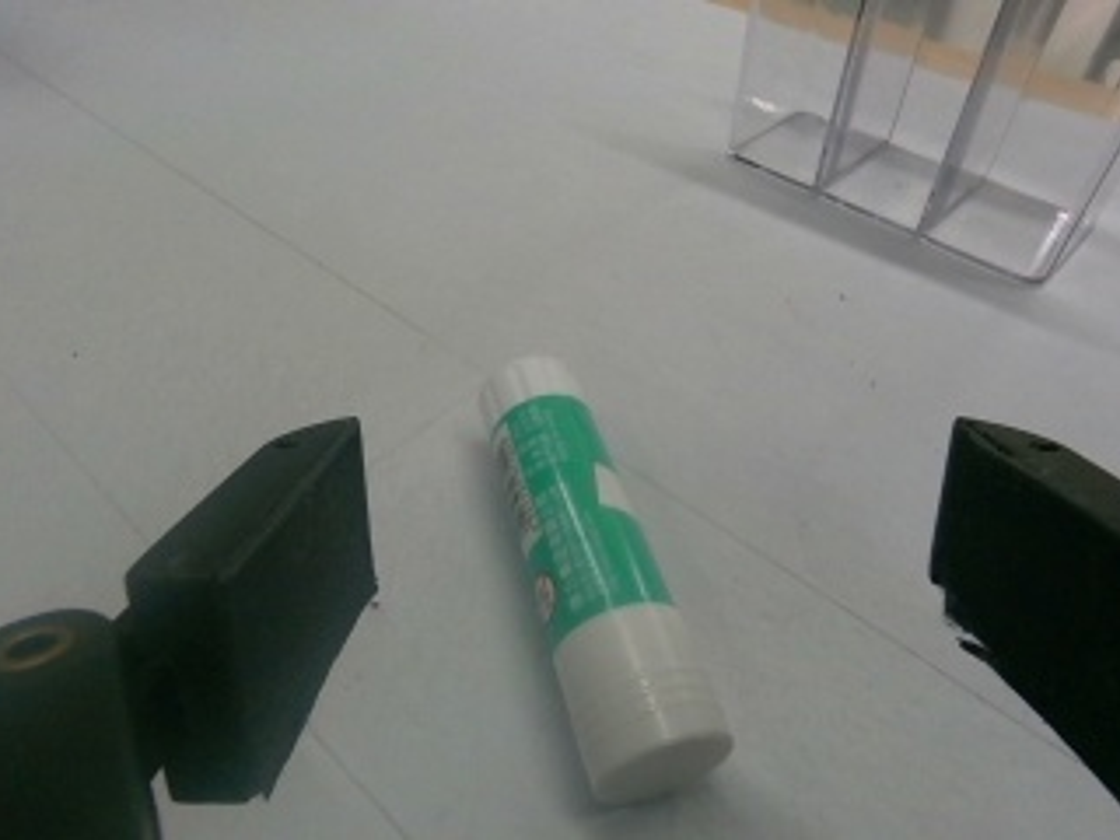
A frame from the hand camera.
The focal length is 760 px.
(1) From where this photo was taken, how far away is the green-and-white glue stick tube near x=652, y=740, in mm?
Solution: Approx. 125 millimeters
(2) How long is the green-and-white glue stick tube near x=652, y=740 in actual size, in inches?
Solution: Approx. 3.9 inches
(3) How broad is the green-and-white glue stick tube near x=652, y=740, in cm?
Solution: Approx. 2.3 centimeters
